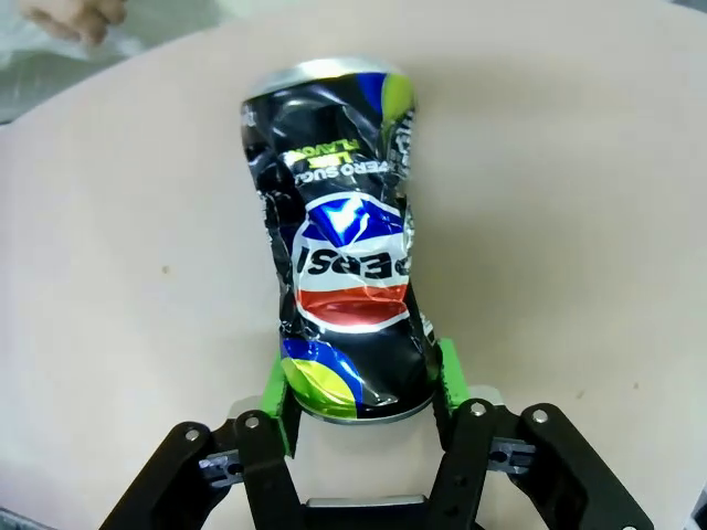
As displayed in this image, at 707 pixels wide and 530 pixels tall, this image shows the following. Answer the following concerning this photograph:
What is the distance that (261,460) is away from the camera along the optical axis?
0.290 feet

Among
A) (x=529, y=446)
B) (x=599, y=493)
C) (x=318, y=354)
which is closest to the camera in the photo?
(x=599, y=493)

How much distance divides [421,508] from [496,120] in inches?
5.22

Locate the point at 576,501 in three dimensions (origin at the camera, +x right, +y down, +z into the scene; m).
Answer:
(0.052, 0.051, 0.071)

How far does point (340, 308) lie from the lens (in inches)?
4.39

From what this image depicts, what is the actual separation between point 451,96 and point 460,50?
0.80 inches

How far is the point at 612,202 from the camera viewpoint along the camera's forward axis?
0.442 feet

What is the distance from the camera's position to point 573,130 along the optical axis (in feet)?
0.437

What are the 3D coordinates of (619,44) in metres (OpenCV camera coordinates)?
(0.116, -0.099, 0.122)

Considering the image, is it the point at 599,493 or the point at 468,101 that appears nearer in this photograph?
the point at 599,493

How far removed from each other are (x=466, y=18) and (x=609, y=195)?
9.0 cm

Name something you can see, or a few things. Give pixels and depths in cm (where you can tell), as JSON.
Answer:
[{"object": "bare desk", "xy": [574, 166], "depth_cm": 13.5}, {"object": "crumpled dark blue Pepsi can", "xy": [344, 244]}]

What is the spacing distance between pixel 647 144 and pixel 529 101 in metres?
0.056

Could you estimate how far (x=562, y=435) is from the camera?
3.39 inches

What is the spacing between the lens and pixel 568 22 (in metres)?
0.124

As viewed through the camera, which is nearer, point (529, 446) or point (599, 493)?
point (599, 493)

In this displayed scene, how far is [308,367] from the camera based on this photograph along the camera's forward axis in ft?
0.380

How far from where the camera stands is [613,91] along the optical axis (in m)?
0.127
